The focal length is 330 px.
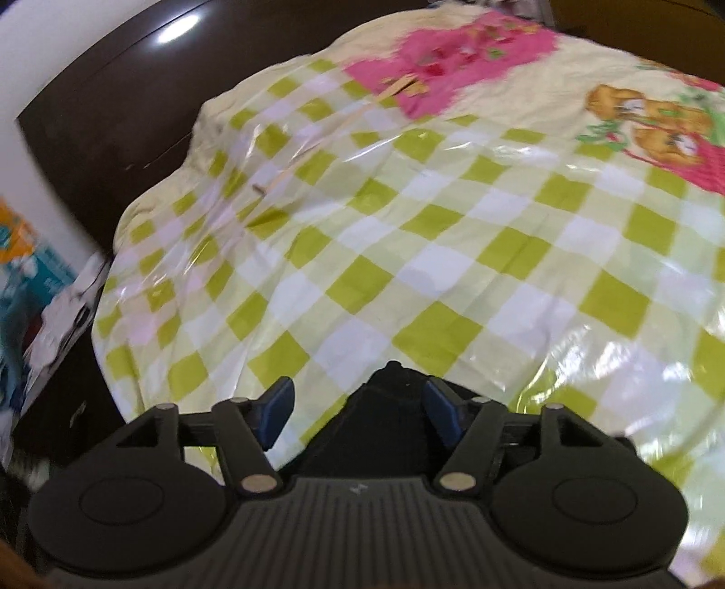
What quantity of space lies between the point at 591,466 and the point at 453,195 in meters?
0.38

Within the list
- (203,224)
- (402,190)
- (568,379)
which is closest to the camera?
(568,379)

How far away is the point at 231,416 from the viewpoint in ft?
0.27

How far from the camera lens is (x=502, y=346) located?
0.25 m

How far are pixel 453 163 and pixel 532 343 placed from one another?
0.29 meters

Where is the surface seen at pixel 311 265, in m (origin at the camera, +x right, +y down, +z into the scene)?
(-0.057, -0.053, 0.409)

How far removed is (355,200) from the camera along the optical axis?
45.7 cm

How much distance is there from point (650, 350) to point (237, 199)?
2.071 feet

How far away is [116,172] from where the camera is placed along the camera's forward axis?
2.238ft

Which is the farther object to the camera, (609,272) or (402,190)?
(402,190)

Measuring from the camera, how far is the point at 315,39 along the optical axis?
0.77m

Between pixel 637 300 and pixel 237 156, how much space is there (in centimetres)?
67.5

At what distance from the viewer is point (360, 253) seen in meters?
0.39

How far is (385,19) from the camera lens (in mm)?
696

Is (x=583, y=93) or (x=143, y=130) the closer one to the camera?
(x=583, y=93)

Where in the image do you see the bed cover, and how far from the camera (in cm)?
(408, 236), 37.6 cm

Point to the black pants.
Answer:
(385, 407)

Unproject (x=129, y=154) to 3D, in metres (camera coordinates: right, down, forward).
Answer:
(-0.598, -0.403, 0.680)

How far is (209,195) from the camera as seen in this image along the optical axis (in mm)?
628
